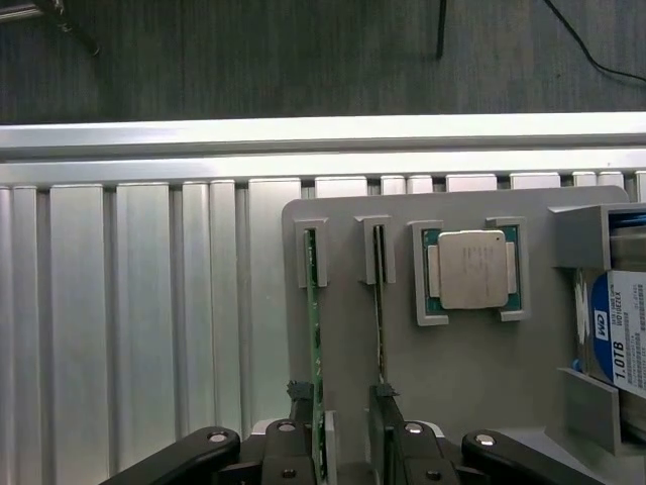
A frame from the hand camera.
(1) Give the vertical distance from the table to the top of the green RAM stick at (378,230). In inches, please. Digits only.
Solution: 1.4
